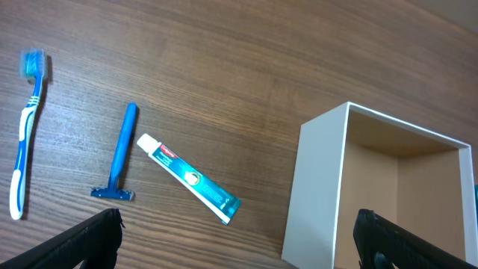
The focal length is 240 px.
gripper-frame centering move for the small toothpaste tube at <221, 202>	2.1 centimeters to the left, 13.0 centimeters down
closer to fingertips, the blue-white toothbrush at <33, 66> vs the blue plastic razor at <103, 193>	the blue plastic razor
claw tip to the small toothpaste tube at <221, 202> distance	20.6 centimeters
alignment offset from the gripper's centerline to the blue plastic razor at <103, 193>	14.8 centimeters to the left, 10.0 centimeters down
